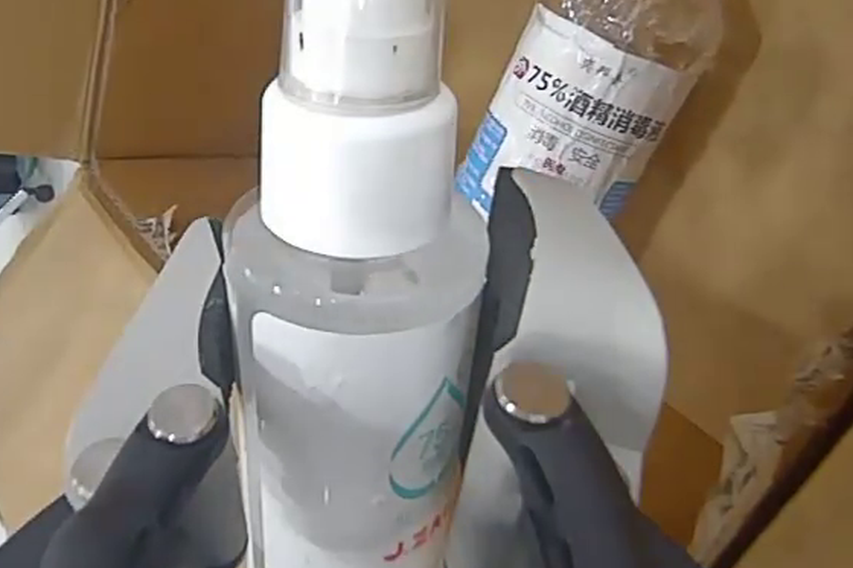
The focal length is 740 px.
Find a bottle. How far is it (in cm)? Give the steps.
Position in the image: (355, 256)
Edges: (224, 251), (485, 266)
Span in pixels = sqrt((485 - 224)^2 + (266 - 251)^2) = 261 px
Real span: about 3.5 cm
Depth = focal length * real span / span in pixels = 740 * 3.5 / 261 = 9.9 cm
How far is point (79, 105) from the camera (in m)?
0.327
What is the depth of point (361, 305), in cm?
9.2
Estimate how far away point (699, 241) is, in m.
0.282
